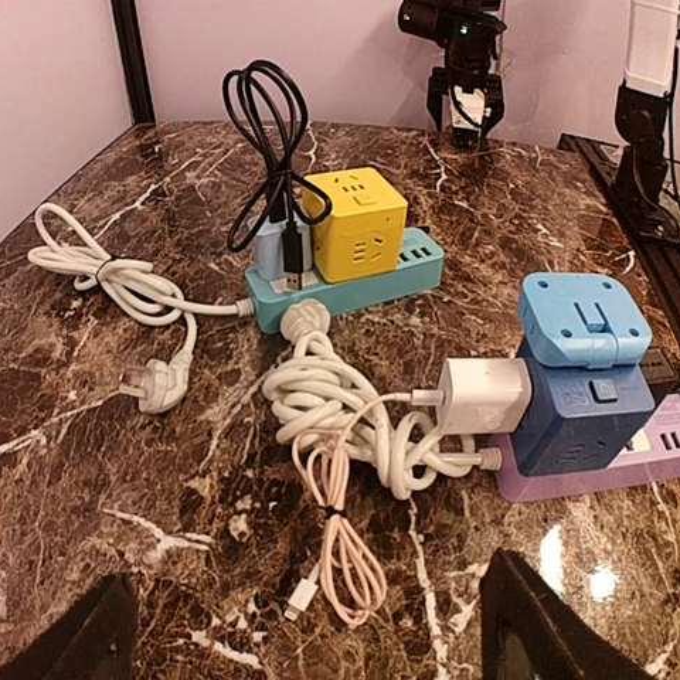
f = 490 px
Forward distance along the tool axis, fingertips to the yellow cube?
Around 264 mm

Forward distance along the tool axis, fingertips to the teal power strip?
Around 299 mm

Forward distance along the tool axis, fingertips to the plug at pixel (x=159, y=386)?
Around 194 mm

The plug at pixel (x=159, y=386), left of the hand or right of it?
Left

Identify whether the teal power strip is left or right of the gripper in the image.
Right

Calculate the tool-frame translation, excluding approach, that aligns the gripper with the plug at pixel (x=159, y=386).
77 mm to the left, then 57 mm down

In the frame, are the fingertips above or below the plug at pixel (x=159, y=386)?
Below

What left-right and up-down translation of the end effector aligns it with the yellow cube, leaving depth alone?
50 mm to the right, then 19 mm up

